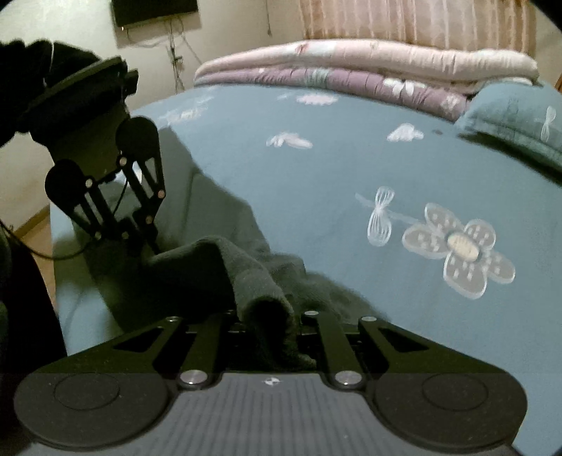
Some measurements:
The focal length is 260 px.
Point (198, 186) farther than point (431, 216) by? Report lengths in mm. About 108 millimetres further away.
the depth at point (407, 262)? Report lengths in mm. It's roughly 258 millimetres from the lens.
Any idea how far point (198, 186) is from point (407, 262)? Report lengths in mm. Roughly 330 millimetres in a straight line.
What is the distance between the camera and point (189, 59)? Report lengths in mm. Estimated at 1763 millimetres.
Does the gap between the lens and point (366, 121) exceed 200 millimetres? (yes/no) yes
